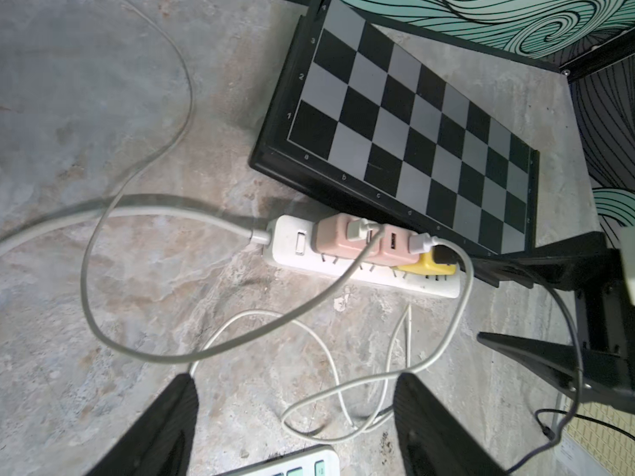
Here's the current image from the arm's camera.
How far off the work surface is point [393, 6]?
0.0 cm
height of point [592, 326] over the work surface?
13.4 cm
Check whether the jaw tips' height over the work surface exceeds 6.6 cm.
Yes
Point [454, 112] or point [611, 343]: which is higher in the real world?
Point [611, 343]
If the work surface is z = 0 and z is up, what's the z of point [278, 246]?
2.8 cm
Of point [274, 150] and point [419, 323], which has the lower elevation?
Point [419, 323]
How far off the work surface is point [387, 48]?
4.1 cm
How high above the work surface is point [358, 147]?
4.1 cm
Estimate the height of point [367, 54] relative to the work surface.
4.1 cm
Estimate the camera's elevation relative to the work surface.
25.4 cm
